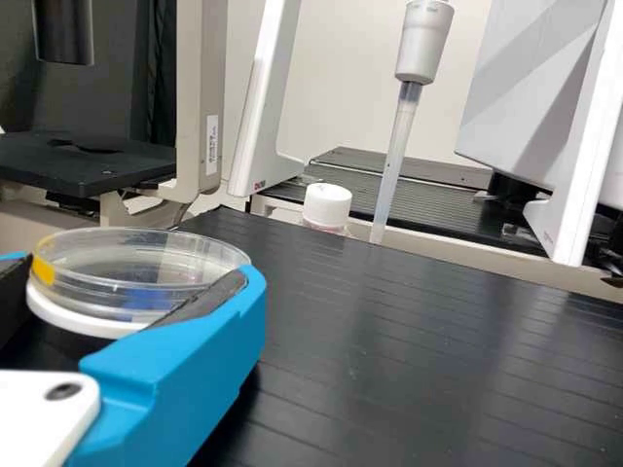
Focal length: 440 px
**The spot at pixel (272, 362) — depth?**
18.2 cm.

**Hey, which is nearer the camera, the spot at pixel (311, 384) or the spot at pixel (302, 66)?**
The spot at pixel (311, 384) is closer to the camera.

**What is the direct line distance between the spot at pixel (311, 384) and the spot at pixel (446, 145)?**
The distance is about 94.7 cm.

**how far away is the spot at pixel (417, 407) from the camera in this shot**
Its depth is about 16.7 cm.

**Of the spot at pixel (446, 145) and the spot at pixel (612, 401), is the latter farther from the camera?**
Nope.

